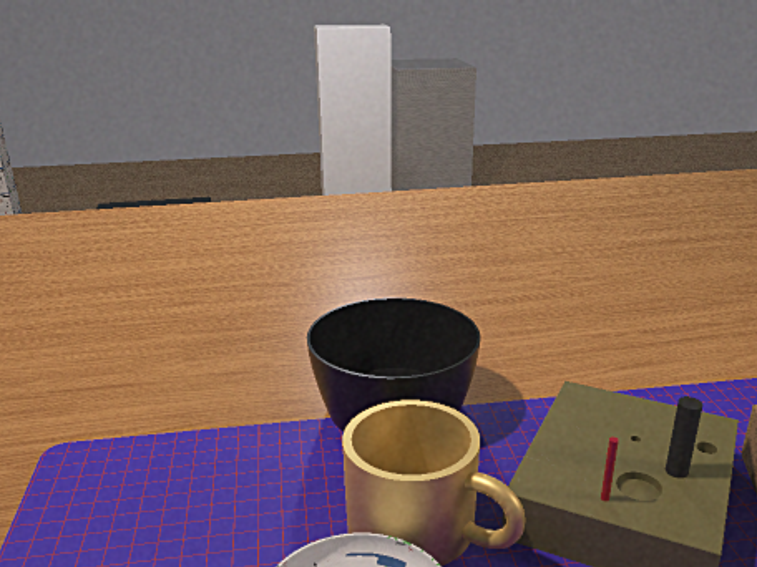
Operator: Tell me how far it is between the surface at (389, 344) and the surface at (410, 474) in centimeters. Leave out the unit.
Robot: 15.0
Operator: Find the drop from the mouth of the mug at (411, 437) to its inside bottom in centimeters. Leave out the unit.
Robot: 5.5
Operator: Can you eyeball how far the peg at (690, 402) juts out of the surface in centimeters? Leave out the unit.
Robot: 4.7
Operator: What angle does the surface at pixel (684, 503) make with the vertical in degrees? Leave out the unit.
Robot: 90
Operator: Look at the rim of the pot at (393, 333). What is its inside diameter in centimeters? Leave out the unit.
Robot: 11.8
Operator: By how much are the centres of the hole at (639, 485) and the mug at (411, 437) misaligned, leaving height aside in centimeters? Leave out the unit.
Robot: 12.9
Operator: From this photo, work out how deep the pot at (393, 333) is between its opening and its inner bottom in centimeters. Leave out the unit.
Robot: 5.6
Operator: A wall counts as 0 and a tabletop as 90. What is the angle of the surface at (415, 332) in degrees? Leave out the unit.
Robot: 12
